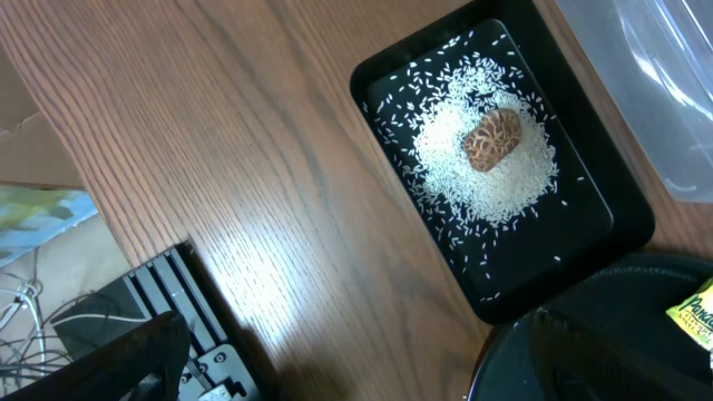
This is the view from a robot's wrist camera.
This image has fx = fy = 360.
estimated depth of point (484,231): 36.2 cm.
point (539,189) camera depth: 36.2 cm.
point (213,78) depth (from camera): 36.9 cm.
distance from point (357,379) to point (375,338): 4.6 cm.
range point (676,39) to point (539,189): 20.5 cm.
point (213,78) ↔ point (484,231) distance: 31.5 cm.
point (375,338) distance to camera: 36.5 cm.
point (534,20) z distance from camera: 34.3 cm.
